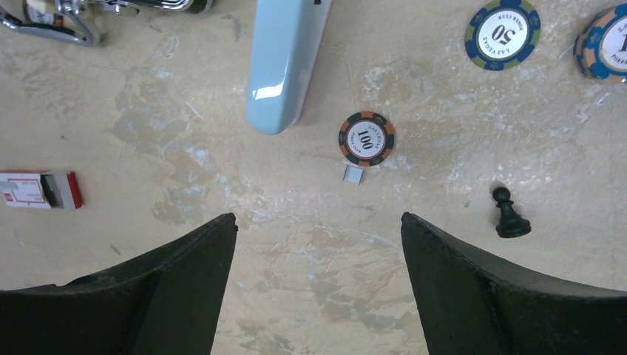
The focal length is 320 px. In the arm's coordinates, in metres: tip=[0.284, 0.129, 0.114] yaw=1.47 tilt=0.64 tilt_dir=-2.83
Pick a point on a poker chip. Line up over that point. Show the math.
Poker chip: at (367, 131)
Spot straight below the gripper: (356, 185)
Error right in the picture ≈ 0.008 m
Error up in the picture ≈ 0.042 m
Picture right, in the arm's axes = (cos(yaw), sin(yaw)) = (cos(1.47), sin(1.47)) = (0.101, 0.995)
Picture up, in the arm's axes = (-sin(yaw), cos(yaw)) = (-0.995, 0.101)
Move = error right * picture right + error up * picture up = 0.008 * (0.101, 0.995) + 0.042 * (-0.995, 0.101) = (-0.041, 0.012) m
New position = tip + move = (0.284, 0.129) + (-0.041, 0.012) = (0.243, 0.141) m
Distance to move = sqrt((-0.041)^2 + 0.012^2) = 0.043 m
Lined up before the move (within 0.02 m)? 0.043 >= 0.02, so no
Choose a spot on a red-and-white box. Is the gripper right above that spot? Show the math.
Red-and-white box: at (35, 188)
Spot straight below the gripper: (356, 185)
Error right in the picture ≈ -0.334 m
Error up in the picture ≈ -0.024 m
Picture right, in the arm's axes = (cos(yaw), sin(yaw)) = (cos(1.47), sin(1.47)) = (0.101, 0.995)
Picture up, in the arm's axes = (-sin(yaw), cos(yaw)) = (-0.995, 0.101)
Move = error right * picture right + error up * picture up = -0.334 * (0.101, 0.995) + (-0.024) * (-0.995, 0.101) = (-0.010, -0.335) m
New position = tip + move = (0.284, 0.129) + (-0.010, -0.335) = (0.274, -0.206) m
Distance to move = sqrt((-0.010)^2 + (-0.335)^2) = 0.335 m
Lined up (within 0.02 m)? 0.335 >= 0.02, so no
